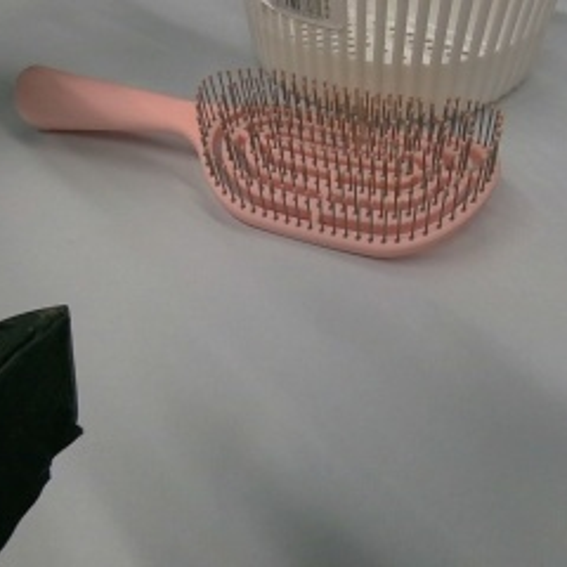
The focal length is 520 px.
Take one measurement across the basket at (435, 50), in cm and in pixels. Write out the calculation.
Actual size ≈ 13.0 cm
Edge pixels: (258, 50), (537, 50)
Apparent size = 537 - 258 = 279 px
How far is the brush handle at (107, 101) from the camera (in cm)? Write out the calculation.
Actual size ≈ 2.2 cm
Edge pixels: (104, 130), (110, 83)
Apparent size = √((110 - 104)² + (130 - 83)²) = 47 px
Depth = focal length · actual size / apparent size = 520 · 2.2 / 47 = 24.3 cm
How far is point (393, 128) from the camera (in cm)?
21.3
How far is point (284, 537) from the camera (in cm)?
13.6
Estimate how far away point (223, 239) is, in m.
0.206
